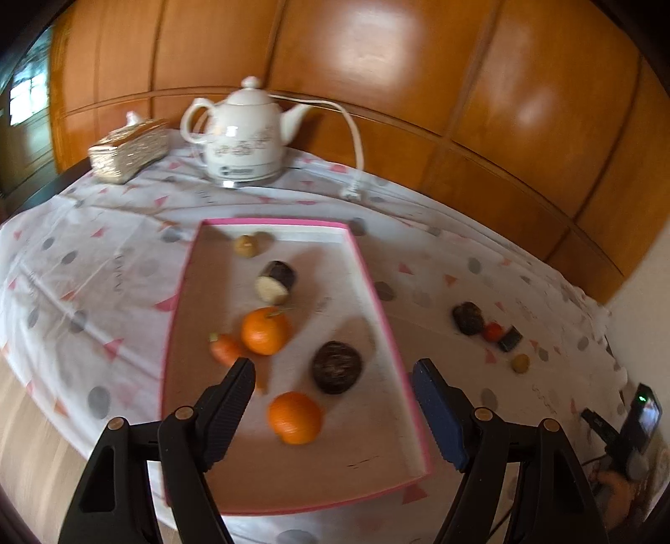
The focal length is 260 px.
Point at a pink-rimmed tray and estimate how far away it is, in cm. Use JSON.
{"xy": [368, 450], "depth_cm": 17.6}
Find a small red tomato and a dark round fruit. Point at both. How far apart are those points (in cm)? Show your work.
Small red tomato: pixel (492, 333), depth ~ 29.2 cm
Dark round fruit: pixel (336, 363), depth ~ 19.9 cm
Gap across the image ~ 20.9 cm
Depth gap = 29.2 - 19.9 = 9.3 cm
Straight-line distance = sqrt(gap across the image**2 + depth gap**2) = sqrt(20.9**2 + 9.3**2) = 22.9 cm
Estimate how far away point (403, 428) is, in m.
0.186
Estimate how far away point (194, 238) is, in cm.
25.4
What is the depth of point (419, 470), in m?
0.155
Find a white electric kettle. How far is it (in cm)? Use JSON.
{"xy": [247, 131], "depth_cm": 33.6}
